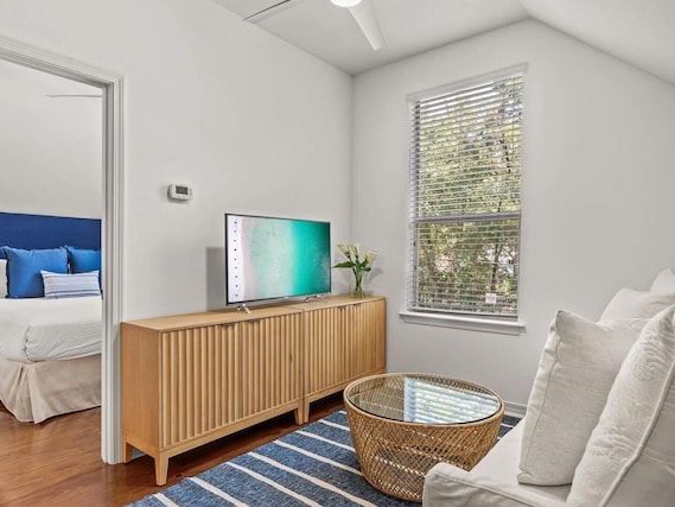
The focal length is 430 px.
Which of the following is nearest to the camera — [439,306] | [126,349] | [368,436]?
[368,436]

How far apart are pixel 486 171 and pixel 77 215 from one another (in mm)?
4584

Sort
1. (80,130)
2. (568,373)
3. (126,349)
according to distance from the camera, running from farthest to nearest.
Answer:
(80,130), (126,349), (568,373)

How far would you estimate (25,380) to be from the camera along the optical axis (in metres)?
2.91

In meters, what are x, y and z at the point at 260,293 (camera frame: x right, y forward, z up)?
(-0.52, 2.88, -0.27)

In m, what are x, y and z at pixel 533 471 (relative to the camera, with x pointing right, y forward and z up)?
(0.50, 1.08, -0.56)

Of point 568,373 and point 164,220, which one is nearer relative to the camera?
point 568,373

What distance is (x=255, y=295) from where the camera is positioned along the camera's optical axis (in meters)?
2.85

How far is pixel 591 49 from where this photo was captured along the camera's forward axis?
2.75m

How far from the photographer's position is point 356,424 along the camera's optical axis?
202 cm

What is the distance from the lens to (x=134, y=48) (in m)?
2.45

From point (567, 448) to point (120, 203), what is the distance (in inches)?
92.9

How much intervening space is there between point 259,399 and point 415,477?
1.11 m

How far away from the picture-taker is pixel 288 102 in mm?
3413

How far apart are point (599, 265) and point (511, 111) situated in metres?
1.26

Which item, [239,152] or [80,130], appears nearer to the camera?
[239,152]

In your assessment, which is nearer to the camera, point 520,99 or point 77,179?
point 520,99

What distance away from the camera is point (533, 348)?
2987 mm

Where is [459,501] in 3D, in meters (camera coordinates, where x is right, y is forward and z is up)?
(0.28, 0.96, -0.56)

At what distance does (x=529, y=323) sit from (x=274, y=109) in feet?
8.11

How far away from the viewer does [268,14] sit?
281cm

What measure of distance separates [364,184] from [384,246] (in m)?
0.61

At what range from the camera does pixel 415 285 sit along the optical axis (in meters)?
3.66
